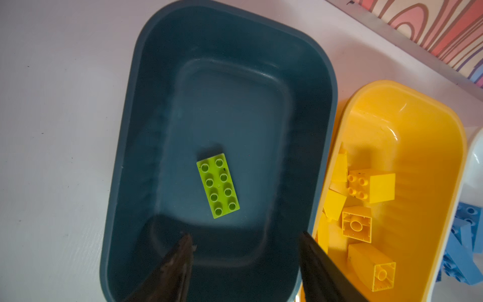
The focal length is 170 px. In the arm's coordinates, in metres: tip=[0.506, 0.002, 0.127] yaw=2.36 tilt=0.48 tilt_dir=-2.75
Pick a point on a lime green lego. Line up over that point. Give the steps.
Lime green lego: at (218, 185)
Where the gripper would land: (223, 194)
Gap right in the image ≈ -0.006 m
Gap up in the image ≈ 0.010 m
Image right, in the arm's axes = (cos(yaw), sin(yaw)) = (cos(2.36), sin(2.36)) = (-0.710, 0.704)
Image up, in the arm's axes = (-sin(yaw), cos(yaw)) = (-0.704, -0.710)
Move = gap right × image right + gap up × image up = -0.006 × (-0.710, 0.704) + 0.010 × (-0.704, -0.710) = (-0.003, -0.011) m
Goal = tip + move = (0.506, 0.002) + (-0.003, -0.011) = (0.503, -0.009) m
Length of the move = √((-0.003)² + (-0.011)²) = 0.011 m
Already lined up (within 0.02 m)? 0.011 < 0.02, so yes
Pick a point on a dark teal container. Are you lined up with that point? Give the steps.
Dark teal container: at (136, 130)
Where the gripper would land: (223, 194)
Gap right in the image ≈ -0.071 m
Gap up in the image ≈ 0.063 m
Image right, in the arm's axes = (cos(yaw), sin(yaw)) = (cos(2.36), sin(2.36)) = (-0.710, 0.704)
Image up, in the arm's axes = (-sin(yaw), cos(yaw)) = (-0.704, -0.710)
Move = gap right × image right + gap up × image up = -0.071 × (-0.710, 0.704) + 0.063 × (-0.704, -0.710) = (0.006, -0.095) m
Goal = tip + move = (0.506, 0.002) + (0.006, -0.095) = (0.512, -0.093) m
Length of the move = √(0.006² + (-0.095)²) = 0.095 m
Lined up (within 0.02 m)? 0.095 ≥ 0.02, so no
